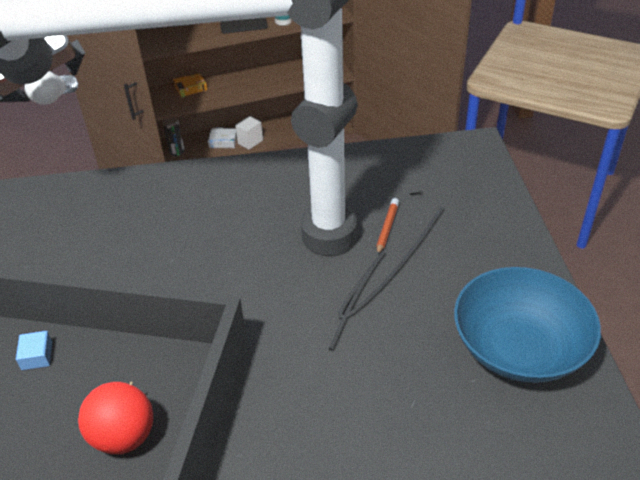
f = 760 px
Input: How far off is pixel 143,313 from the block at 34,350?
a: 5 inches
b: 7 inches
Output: a
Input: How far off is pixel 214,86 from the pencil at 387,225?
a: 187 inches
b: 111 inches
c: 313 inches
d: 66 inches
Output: d
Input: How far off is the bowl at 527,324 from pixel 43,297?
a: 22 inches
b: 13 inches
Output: a
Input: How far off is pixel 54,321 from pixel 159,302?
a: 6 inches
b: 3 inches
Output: a
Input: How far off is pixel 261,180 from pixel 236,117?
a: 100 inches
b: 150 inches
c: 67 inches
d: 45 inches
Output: c
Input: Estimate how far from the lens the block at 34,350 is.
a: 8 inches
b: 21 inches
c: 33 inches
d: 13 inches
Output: c
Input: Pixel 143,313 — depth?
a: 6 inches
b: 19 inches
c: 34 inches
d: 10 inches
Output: c
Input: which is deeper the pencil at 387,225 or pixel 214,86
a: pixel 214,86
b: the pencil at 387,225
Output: a
